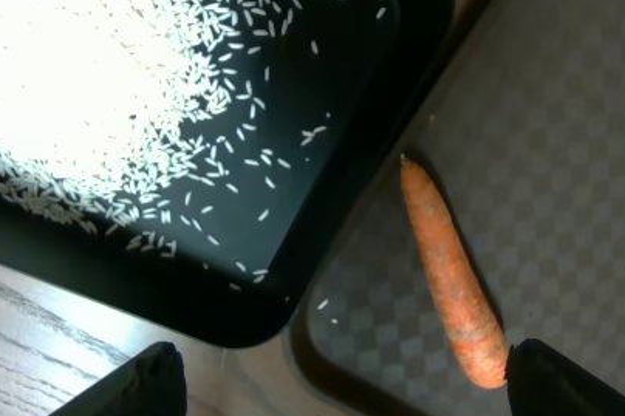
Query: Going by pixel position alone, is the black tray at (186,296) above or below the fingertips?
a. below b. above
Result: b
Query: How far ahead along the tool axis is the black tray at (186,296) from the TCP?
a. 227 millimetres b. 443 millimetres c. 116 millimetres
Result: c
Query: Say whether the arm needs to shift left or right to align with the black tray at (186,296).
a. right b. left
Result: b
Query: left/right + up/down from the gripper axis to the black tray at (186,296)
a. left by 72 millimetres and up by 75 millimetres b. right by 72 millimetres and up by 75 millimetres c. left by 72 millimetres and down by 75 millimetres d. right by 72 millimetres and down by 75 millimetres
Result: c
